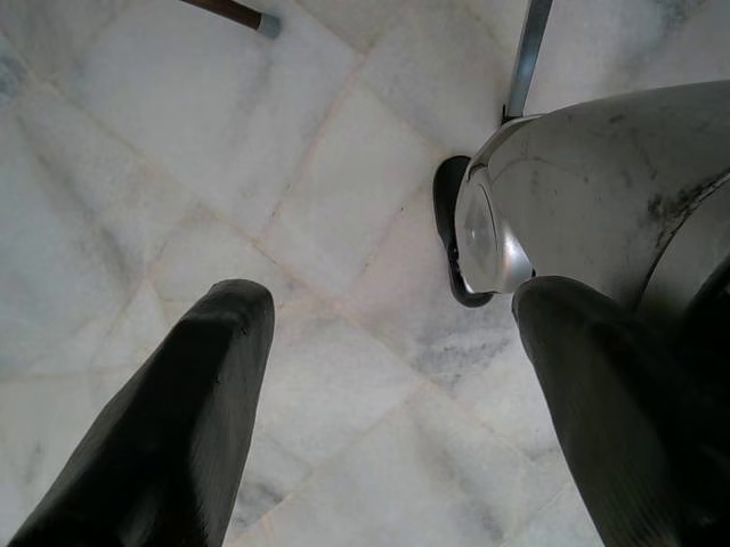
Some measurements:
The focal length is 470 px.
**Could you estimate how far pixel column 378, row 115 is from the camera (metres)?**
0.591 m.

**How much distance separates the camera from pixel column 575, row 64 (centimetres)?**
55.4 cm.

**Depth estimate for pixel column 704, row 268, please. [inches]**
3.5 in.

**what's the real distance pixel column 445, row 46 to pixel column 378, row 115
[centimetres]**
11.7 cm.

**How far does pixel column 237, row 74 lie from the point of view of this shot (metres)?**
0.602 m.

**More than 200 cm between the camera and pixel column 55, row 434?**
No.

